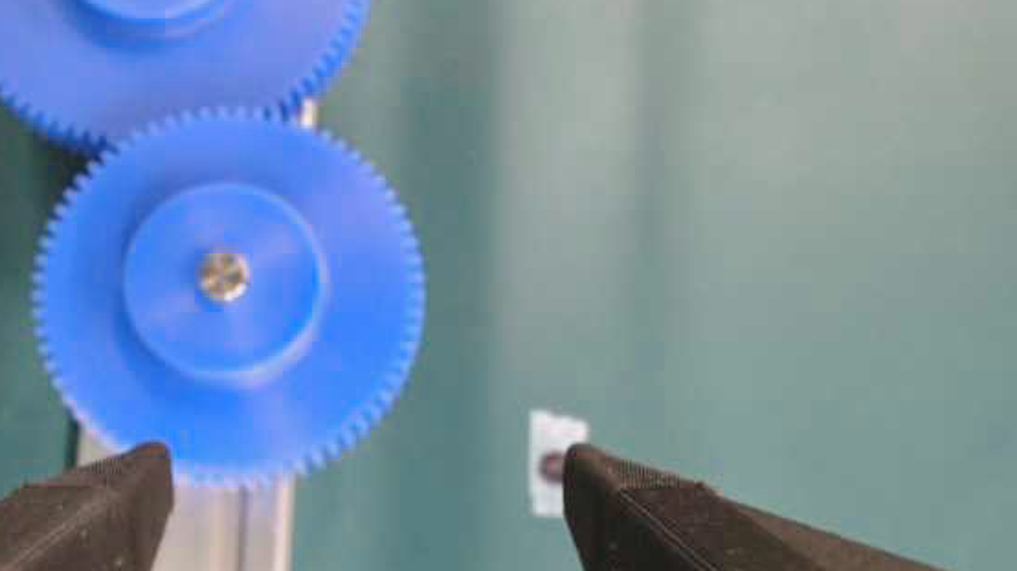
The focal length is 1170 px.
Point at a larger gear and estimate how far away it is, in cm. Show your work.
Pixel: (232, 292)
Edges: (55, 212), (405, 379)
Size in the image = √((405 - 55)² + (379 - 212)²) = 388 px
Real size ≈ 9.9 cm
Depth = focal length × real size / size in the image = 1170 × 9.9 / 388 = 29.9 cm
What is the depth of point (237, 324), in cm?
27.8
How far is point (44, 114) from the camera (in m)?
0.33
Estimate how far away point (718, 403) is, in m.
0.38
